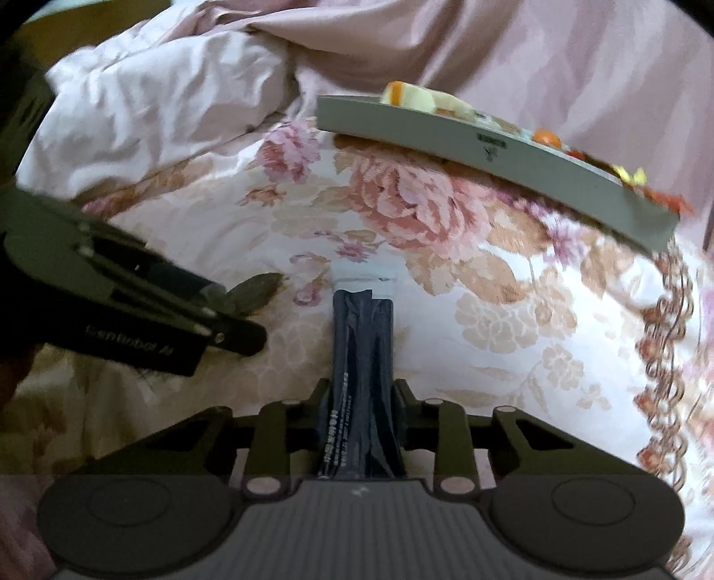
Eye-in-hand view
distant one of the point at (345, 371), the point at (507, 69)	point at (507, 69)
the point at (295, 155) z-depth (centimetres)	34.3
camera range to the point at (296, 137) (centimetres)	34.4
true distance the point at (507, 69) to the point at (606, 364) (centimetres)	51.1
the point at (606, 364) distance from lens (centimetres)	18.3
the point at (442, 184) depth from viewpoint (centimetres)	27.0
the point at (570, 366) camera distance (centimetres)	18.2
